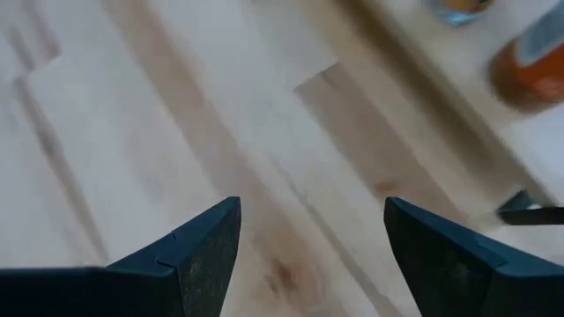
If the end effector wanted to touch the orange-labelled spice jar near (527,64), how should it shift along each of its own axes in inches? 4.4 right, then 2.0 up, then 2.2 forward
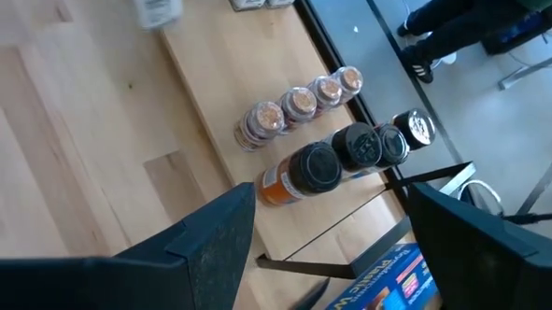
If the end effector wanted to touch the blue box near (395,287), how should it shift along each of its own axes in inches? 3.9 right, then 9.4 down, then 7.4 forward
